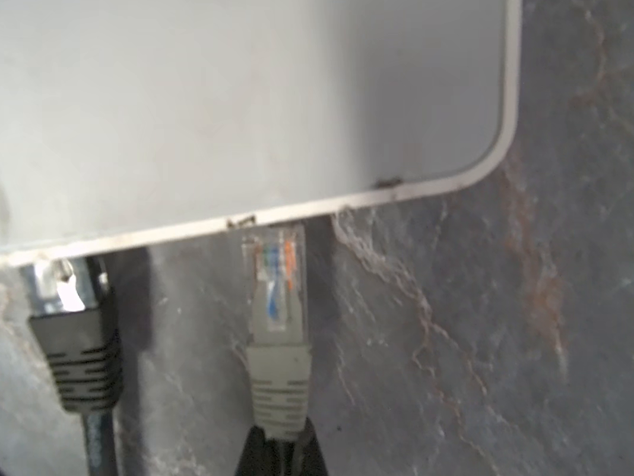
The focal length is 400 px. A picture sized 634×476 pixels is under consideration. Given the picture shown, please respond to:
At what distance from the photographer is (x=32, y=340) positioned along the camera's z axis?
0.271ft

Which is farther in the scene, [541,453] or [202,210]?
[541,453]

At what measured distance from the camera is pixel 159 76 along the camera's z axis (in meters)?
0.057

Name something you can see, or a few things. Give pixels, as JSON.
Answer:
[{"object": "plug", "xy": [276, 296]}]

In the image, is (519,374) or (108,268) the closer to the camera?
(108,268)

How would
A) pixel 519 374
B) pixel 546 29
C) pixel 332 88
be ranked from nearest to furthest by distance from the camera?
pixel 332 88
pixel 546 29
pixel 519 374

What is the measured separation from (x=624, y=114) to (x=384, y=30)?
0.235 feet

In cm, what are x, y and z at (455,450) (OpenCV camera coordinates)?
(3.8, 5.5, 12.0)

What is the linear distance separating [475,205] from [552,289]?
33 mm

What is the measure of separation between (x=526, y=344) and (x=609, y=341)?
0.085ft

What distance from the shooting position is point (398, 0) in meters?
0.062

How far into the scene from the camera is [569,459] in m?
0.131

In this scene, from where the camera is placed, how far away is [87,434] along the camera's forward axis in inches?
3.34

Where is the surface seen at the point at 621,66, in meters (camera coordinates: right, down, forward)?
(0.068, -0.037, 0.097)

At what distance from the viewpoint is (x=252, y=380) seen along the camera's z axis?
0.086m

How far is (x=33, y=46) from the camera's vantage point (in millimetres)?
51

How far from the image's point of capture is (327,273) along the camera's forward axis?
9.5 cm

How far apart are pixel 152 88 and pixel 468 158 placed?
0.053 metres
